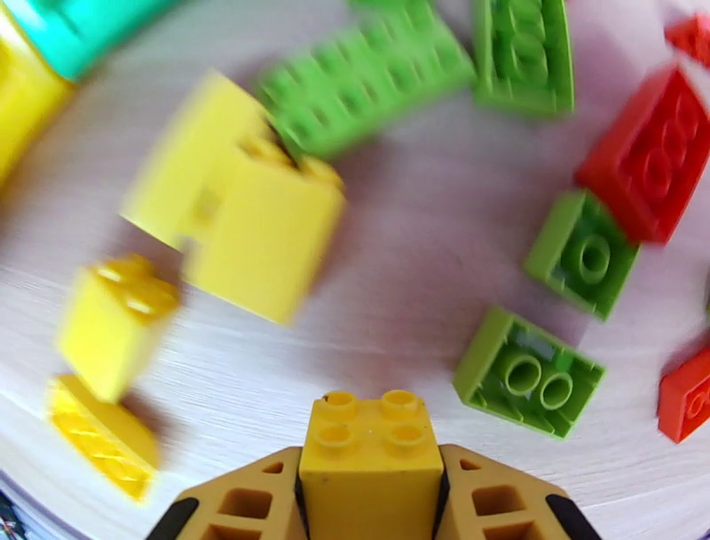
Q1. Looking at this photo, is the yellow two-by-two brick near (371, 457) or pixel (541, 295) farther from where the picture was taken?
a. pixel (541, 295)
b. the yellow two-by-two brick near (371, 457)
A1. a

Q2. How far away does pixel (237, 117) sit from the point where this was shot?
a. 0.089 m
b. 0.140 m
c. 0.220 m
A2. a

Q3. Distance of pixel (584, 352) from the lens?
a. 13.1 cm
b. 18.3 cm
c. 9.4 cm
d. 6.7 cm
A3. a

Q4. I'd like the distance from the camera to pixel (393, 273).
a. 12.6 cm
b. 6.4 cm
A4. a

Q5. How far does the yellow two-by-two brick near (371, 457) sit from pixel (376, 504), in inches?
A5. 0.5 in

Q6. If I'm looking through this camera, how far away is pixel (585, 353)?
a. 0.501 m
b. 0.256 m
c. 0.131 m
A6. c

